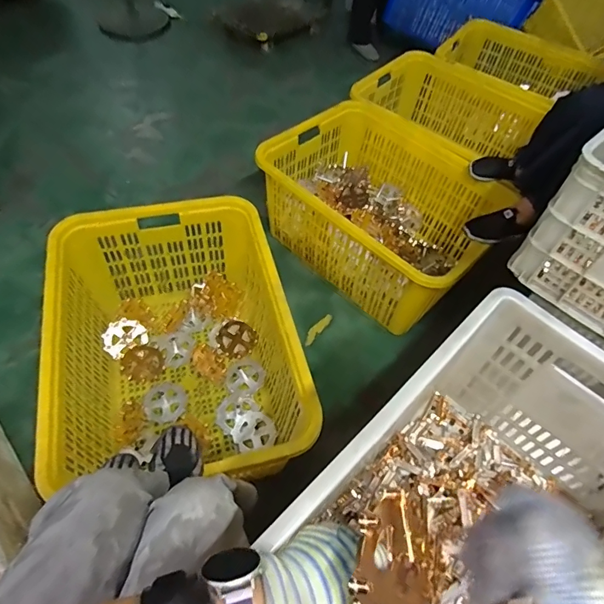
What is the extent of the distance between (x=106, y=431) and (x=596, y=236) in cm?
125.7

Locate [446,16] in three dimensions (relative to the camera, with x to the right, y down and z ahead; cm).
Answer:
(75.7, -149.0, 225.4)

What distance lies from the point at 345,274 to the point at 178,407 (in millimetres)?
696

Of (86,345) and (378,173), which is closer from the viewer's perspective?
(86,345)

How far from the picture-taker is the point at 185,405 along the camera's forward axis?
1.329m

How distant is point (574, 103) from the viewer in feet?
3.488

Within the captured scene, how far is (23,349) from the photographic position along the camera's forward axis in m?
1.528

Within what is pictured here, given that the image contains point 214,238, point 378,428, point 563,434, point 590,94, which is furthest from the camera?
point 214,238

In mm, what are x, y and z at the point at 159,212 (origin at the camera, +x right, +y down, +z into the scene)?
(-429, -268, 1301)

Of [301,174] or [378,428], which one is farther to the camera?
[301,174]

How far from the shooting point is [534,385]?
551mm

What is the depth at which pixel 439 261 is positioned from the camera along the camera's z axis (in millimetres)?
1621

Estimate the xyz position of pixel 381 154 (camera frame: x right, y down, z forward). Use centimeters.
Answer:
(31.5, -58.5, 171.7)

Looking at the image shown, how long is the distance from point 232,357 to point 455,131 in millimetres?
1512

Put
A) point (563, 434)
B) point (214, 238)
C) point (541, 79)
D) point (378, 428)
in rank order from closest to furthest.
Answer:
point (378, 428)
point (563, 434)
point (214, 238)
point (541, 79)

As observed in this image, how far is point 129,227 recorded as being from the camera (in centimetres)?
130.6

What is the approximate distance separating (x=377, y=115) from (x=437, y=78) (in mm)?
565

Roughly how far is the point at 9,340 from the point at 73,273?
0.474m

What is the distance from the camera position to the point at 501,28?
2106 mm

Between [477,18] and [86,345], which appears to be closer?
[86,345]

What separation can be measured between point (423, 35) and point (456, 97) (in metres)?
0.652

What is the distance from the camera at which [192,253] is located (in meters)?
1.449

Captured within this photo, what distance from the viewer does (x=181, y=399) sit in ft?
4.379
